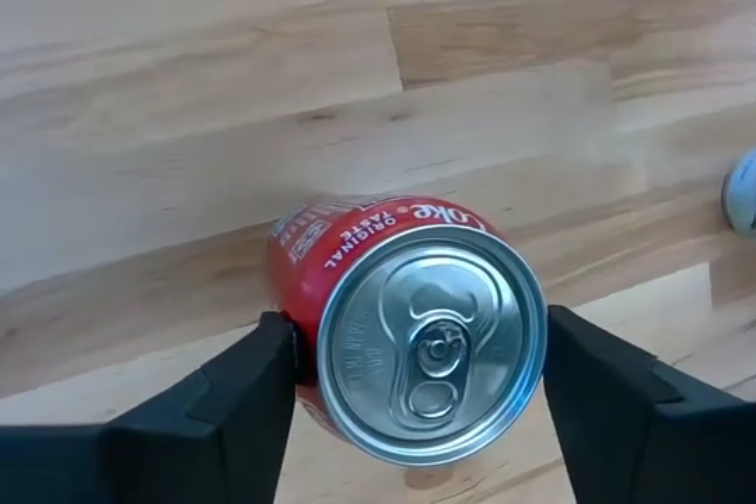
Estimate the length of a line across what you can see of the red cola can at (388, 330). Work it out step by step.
Actual size ~ 5.5 cm
Edge pixels: (305, 359), (536, 280)
Size in the image = sqrt((536 - 305)**2 + (359 - 280)**2) = 244 px
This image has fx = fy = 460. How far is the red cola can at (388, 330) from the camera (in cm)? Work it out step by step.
Depth = focal length * actual size / size in the image = 460 * 5.5 / 244 = 10.4 cm
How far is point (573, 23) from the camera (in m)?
0.231
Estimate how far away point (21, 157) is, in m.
0.179
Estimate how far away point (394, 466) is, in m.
0.241
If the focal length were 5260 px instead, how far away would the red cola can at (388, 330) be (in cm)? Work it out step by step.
Depth = focal length * actual size / size in the image = 5260 * 5.5 / 244 = 118.6 cm
